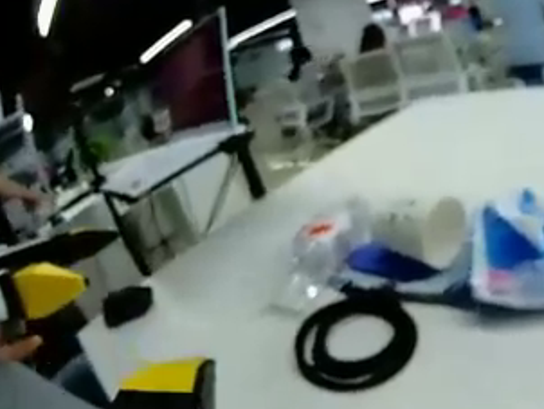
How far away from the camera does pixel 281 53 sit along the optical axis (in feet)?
17.118

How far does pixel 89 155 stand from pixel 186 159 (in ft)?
3.552

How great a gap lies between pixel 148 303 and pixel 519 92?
1.037 m

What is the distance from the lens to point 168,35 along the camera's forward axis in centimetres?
493.9

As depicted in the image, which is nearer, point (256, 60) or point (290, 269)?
point (290, 269)

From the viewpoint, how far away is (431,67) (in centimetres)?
240.1

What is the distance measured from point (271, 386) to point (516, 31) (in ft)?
8.820

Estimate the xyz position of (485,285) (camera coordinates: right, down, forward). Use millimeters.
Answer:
(166, 67, 266)

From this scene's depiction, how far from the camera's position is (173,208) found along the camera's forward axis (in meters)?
2.193

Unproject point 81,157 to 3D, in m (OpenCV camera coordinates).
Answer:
(-0.885, -0.197, 1.582)

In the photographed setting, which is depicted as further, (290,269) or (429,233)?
(290,269)

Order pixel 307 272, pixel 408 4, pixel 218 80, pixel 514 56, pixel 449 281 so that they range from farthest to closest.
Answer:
pixel 408 4
pixel 514 56
pixel 218 80
pixel 307 272
pixel 449 281

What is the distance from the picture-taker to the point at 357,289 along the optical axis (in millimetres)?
371

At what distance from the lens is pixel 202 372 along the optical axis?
0.105 meters

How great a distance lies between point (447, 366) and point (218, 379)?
0.217 meters

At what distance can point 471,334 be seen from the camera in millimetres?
268

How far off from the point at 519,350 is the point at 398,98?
2.668m

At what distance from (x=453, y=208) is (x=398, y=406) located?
0.652ft

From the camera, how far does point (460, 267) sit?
0.325 metres

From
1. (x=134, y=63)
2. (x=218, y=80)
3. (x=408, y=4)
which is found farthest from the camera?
(x=134, y=63)

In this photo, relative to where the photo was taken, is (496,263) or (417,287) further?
(417,287)

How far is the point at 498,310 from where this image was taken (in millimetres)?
274

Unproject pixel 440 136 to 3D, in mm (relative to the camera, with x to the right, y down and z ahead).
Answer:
(357, -150, 758)
